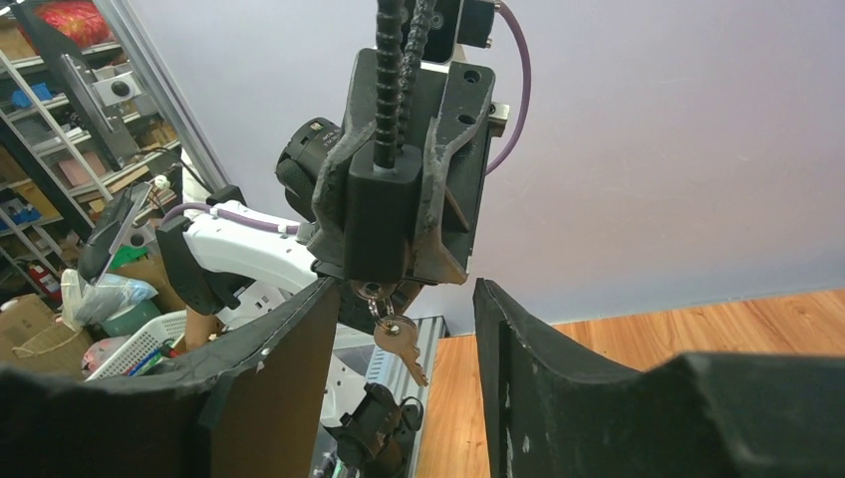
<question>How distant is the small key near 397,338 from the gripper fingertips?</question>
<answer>about 1.7cm</answer>
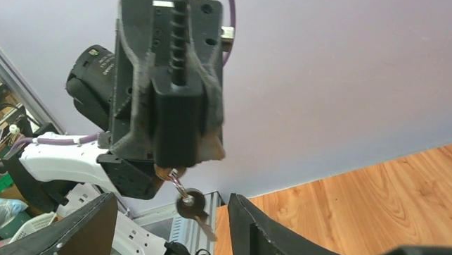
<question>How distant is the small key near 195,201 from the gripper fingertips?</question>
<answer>about 1.4cm</answer>
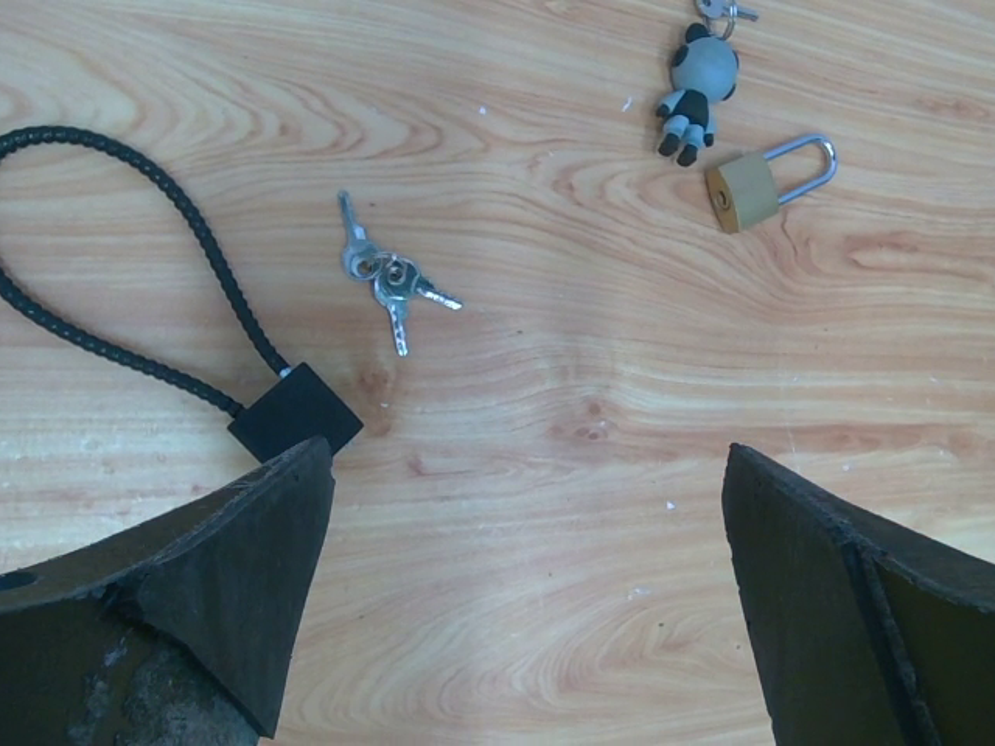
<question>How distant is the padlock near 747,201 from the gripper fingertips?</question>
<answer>about 19.6cm</answer>
